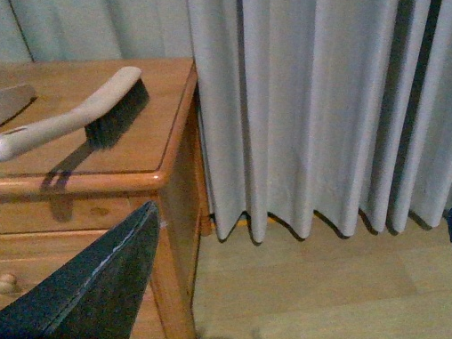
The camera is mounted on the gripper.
- Distance the end effector must still advance to draw even with the brush at 76,117?
[1] 55.6 centimetres
[2] 26.8 centimetres
- 2
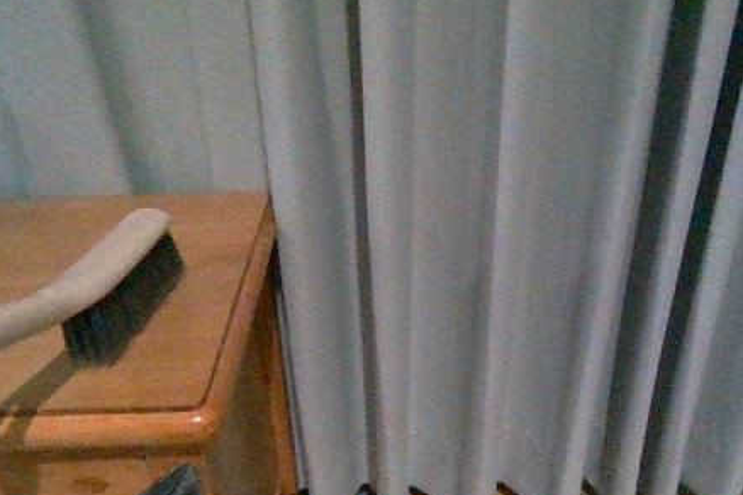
- Distance the end effector must still advance to draw even with the brush at 46,311?
[1] 12.9 centimetres
[2] 26.5 centimetres
[3] 54.3 centimetres
- 2
